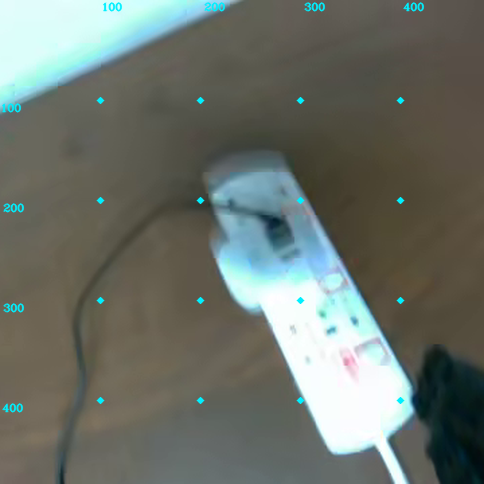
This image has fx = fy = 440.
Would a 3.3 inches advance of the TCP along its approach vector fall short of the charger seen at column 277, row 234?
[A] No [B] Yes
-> [B]
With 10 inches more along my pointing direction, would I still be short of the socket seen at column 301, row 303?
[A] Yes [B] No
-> [B]
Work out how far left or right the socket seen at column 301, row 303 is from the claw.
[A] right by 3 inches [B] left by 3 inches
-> [A]
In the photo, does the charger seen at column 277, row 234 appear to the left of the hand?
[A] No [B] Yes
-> [A]
